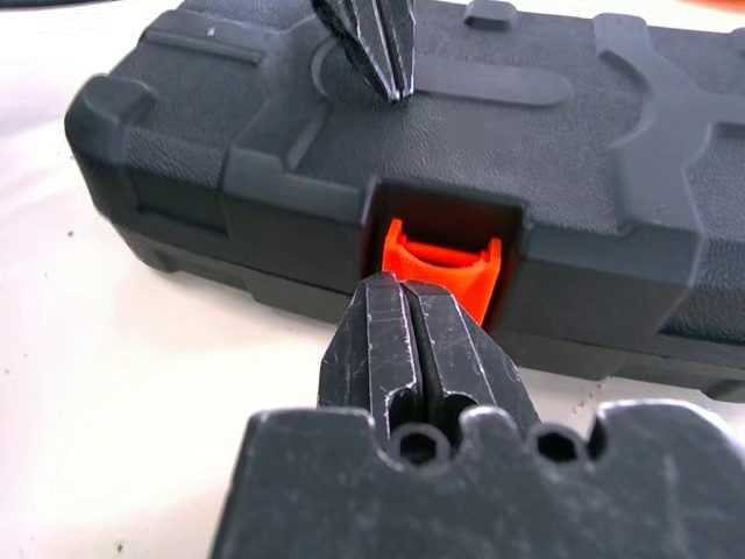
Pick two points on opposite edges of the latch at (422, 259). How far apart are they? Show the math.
True span ≈ 3.0 cm
Edge pixels: (383, 247), (495, 284)
Apparent span = √((495 − 383)² + (284 − 247)²) = 118 px
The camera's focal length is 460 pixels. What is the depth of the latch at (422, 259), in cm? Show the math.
Depth = focal length × true span ÷ apparent span = 460 × 3.0 ÷ 118 = 11.7 cm
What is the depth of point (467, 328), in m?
0.074
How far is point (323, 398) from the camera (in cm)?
6.6
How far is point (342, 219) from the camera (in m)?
0.116
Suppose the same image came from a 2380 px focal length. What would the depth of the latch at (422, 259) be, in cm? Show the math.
Depth = focal length × true span ÷ apparent span = 2380 × 3.0 ÷ 118 = 60.5 cm
